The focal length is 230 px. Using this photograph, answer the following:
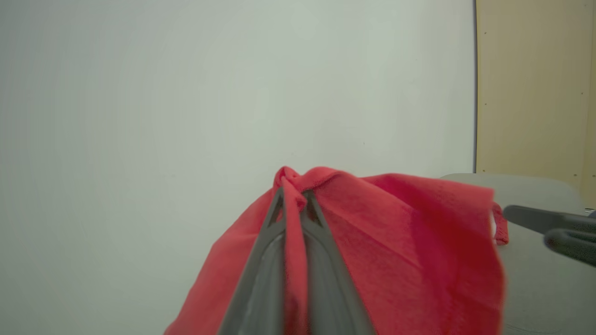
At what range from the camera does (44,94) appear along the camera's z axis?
1.008ft
